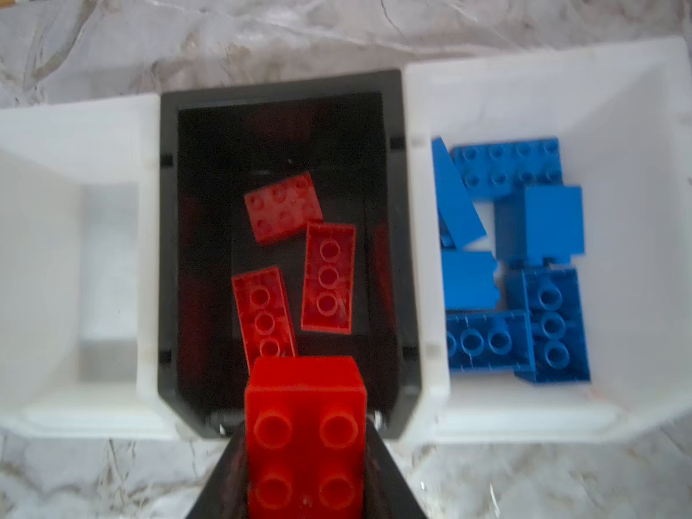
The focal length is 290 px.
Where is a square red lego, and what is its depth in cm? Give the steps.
Pixel: (305, 395)
Opposite edges: (246, 437), (364, 437)
Size in pixels = 364 − 246 = 118 px
True size ≈ 3.0 cm
Distance = focal length × true size ÷ size in pixels = 290 × 3.0 ÷ 118 = 7.4 cm
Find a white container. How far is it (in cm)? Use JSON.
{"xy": [635, 224], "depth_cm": 14.0}
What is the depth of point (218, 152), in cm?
18.7
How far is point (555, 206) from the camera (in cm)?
16.7
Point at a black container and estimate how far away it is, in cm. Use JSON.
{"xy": [168, 251], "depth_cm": 14.0}
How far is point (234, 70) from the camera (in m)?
0.229
